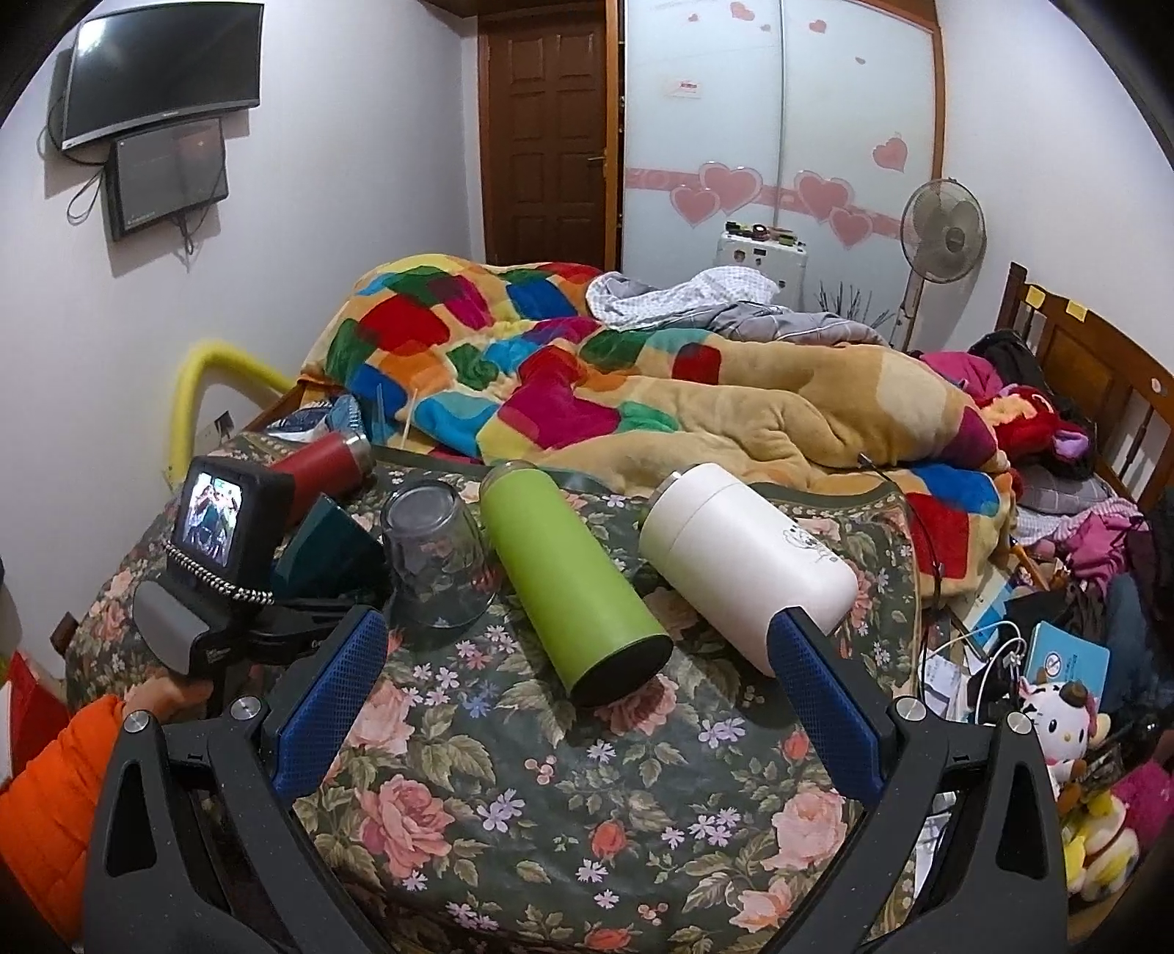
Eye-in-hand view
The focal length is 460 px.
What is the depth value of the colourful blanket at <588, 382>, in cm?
71.3 cm.
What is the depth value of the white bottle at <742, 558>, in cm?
23.7 cm.
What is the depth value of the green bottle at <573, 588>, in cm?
24.6 cm.
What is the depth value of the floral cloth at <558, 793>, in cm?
20.8 cm.
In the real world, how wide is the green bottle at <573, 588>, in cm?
6.0 cm.
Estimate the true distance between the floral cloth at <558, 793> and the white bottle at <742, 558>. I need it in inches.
6.6 in.
